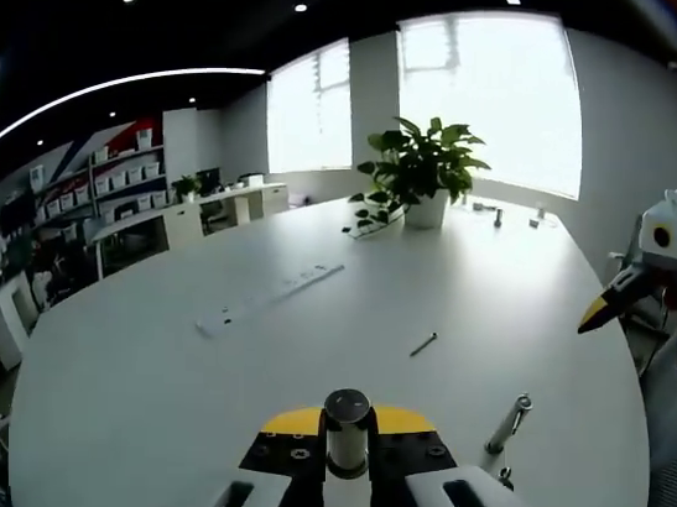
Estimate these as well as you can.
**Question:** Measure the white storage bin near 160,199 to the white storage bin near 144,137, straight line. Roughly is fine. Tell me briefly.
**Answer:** approx 52 in

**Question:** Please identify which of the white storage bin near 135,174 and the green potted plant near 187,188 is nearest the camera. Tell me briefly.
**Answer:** Going with the green potted plant.

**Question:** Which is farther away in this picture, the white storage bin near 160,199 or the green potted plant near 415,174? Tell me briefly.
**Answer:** Farther: the white storage bin

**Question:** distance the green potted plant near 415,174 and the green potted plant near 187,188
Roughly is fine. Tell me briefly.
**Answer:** It's about 114 in.

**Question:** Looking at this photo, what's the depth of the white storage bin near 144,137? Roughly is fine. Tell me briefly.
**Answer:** Its depth is about 122 in.

